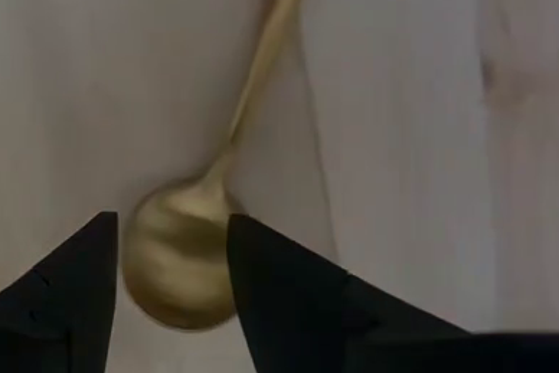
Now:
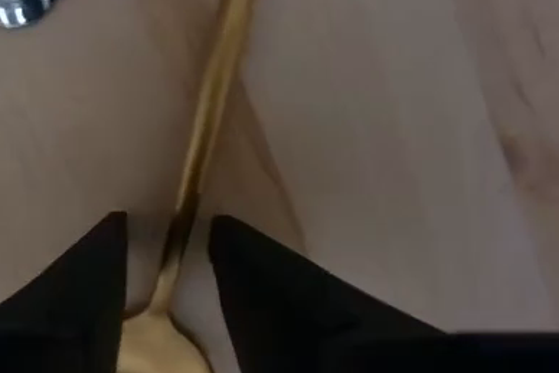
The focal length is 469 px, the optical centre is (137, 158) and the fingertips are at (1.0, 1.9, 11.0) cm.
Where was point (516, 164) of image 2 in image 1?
[490, 82]
